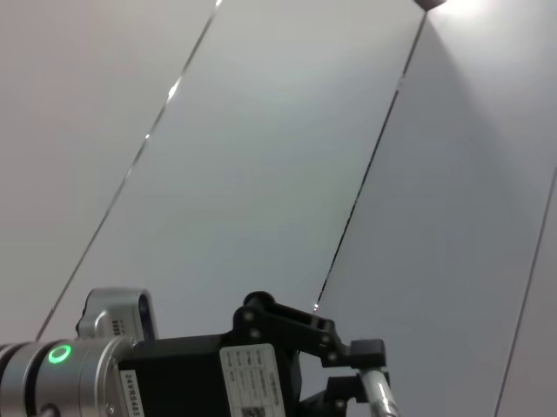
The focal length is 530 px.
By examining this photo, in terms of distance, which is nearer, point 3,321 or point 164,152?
point 3,321

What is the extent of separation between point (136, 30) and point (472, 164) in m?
0.56

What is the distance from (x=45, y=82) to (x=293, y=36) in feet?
1.46

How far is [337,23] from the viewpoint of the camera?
1.04m

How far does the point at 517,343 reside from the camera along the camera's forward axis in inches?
24.11

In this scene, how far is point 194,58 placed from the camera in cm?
88.6

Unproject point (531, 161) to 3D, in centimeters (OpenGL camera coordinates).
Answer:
(33.7, 6.7, -72.5)

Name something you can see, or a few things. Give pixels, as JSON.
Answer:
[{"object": "pen", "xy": [379, 395]}]

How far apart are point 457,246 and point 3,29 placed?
0.71 m

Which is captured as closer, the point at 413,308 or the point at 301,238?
the point at 413,308

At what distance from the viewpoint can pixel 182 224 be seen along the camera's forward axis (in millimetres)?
848

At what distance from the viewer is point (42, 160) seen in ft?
2.47

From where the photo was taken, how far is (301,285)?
0.94 metres

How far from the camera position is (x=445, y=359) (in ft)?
2.23

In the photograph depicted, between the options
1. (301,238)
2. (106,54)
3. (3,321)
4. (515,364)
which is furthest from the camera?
(301,238)

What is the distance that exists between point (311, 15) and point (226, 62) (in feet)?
0.70

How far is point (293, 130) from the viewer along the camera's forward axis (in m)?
0.97

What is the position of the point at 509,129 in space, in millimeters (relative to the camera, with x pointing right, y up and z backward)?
(332, 118, -784)
